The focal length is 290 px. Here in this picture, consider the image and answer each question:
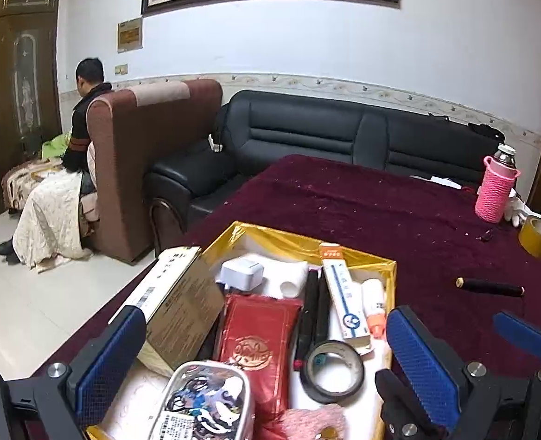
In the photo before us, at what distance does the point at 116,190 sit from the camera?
1210mm

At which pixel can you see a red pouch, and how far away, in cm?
(258, 339), 24.4 cm

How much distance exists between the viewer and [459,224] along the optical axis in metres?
0.512

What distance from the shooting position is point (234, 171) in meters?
1.599

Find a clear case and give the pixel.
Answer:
(200, 427)

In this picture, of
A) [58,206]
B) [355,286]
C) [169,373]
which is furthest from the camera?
[58,206]

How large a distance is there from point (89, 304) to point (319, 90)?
5.879 feet

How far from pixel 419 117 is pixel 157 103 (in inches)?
56.24

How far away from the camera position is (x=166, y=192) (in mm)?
1318

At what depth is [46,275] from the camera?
125.9cm

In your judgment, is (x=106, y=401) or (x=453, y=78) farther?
(x=453, y=78)

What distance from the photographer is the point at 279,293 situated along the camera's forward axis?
33.1 centimetres

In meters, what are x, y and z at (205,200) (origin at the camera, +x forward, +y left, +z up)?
(1.318, 0.308, 0.091)

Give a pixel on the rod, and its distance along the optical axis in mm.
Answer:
(489, 287), 332 mm

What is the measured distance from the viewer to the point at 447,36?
1.213m

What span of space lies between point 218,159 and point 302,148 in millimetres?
469

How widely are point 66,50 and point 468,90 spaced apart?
3.574m

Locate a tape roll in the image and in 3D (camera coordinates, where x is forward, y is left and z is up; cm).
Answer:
(333,372), at (23.8, -6.0, -14.4)

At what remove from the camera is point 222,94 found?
6.001 ft

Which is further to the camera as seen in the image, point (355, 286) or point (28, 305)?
point (28, 305)

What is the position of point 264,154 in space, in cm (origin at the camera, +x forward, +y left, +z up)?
(156.9, 3.6, 36.5)
